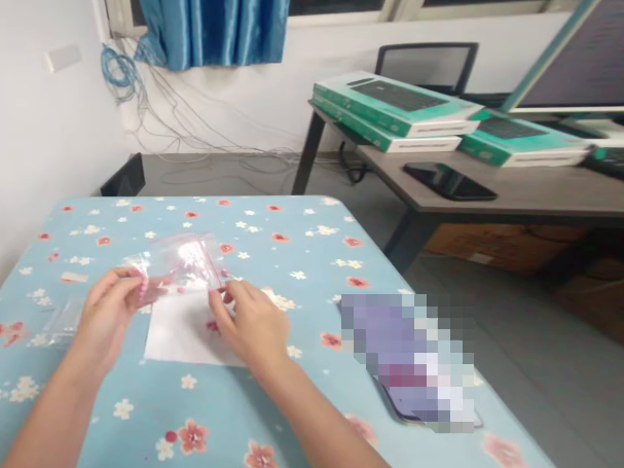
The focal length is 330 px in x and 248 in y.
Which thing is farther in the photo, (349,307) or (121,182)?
(121,182)

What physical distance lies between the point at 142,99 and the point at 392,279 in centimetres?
186.8

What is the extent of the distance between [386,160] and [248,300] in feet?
1.87

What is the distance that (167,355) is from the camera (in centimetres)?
40.7

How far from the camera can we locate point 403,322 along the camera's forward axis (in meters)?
0.52

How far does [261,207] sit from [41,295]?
45.1 cm

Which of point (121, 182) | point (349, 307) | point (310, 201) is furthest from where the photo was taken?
point (121, 182)

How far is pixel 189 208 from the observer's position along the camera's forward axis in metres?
0.64

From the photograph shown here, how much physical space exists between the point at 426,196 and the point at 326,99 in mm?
622

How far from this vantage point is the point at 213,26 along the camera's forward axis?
1.41 meters

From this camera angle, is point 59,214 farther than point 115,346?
Yes

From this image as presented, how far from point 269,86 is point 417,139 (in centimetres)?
142.9

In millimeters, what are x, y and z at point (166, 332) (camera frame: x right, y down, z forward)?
(-178, 172, 427)

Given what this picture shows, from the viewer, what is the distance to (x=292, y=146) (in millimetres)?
2335

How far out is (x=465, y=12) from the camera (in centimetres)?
207.1

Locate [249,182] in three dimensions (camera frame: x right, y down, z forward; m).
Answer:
(-0.335, -0.402, 2.021)

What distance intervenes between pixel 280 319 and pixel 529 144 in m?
0.73

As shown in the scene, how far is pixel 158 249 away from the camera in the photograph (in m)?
0.54

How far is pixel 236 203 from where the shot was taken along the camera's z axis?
688 millimetres

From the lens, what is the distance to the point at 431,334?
52.6 centimetres

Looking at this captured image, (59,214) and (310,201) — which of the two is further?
(310,201)

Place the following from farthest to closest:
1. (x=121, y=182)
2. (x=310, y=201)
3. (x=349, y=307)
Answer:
(x=121, y=182), (x=310, y=201), (x=349, y=307)

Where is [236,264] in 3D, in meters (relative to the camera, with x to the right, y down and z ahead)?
(-0.112, 0.069, 0.548)
